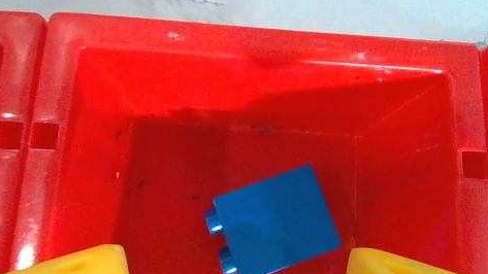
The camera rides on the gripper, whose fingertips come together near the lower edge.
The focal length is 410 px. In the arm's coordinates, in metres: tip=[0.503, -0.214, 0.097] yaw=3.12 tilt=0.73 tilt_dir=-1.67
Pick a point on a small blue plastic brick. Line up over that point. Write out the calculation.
Small blue plastic brick: pixel (274, 224)
Spot straight below the gripper: (229, 254)
Offset right in the picture ≈ 0.016 m
Offset up in the picture ≈ 0.010 m
Picture right, in the arm's axes = (cos(yaw), sin(yaw)) = (cos(3.12), sin(3.12)) = (-1.000, 0.022)
Picture up, in the arm's axes = (-sin(yaw), cos(yaw)) = (-0.022, -1.000)
Move = offset right × picture right + offset up × picture up = 0.016 × (-1.000, 0.022) + 0.010 × (-0.022, -1.000) = (-0.016, -0.010) m
New position = tip + move = (0.503, -0.214) + (-0.016, -0.010) = (0.487, -0.224) m
Distance to move = √((-0.016)² + (-0.010)²) = 0.019 m
Lined up before moving (within 0.02 m)? 0.019 < 0.02, so yes
